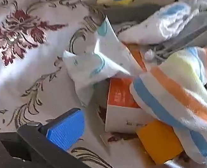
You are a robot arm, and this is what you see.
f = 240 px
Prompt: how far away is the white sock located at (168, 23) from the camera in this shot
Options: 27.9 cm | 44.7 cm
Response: 27.9 cm

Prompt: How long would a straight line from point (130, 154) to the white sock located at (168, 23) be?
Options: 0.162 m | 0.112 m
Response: 0.162 m

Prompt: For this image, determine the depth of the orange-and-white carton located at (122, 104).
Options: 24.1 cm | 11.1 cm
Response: 24.1 cm

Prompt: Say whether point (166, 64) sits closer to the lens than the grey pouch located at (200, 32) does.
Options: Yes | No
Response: Yes

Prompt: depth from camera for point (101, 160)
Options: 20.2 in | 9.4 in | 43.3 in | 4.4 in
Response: 9.4 in

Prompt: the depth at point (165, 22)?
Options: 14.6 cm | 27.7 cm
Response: 27.7 cm

